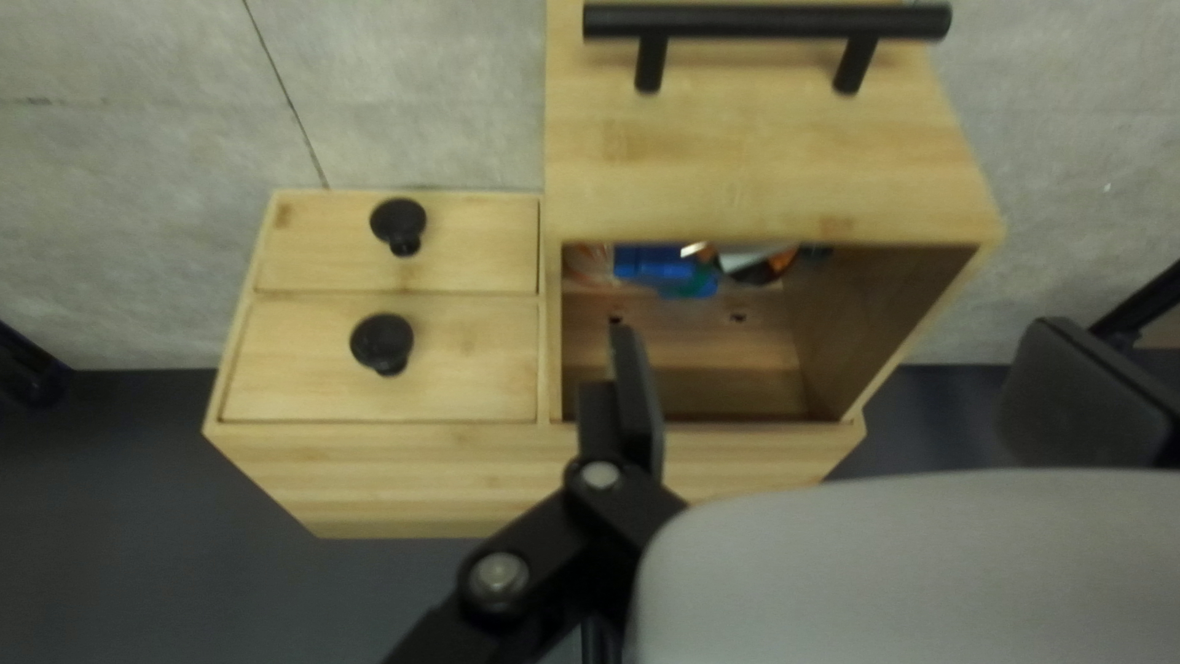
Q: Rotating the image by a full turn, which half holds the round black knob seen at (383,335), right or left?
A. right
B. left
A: B.
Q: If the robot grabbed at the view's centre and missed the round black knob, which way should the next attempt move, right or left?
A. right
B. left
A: B.
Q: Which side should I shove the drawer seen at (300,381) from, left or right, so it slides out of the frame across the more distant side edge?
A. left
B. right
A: A.
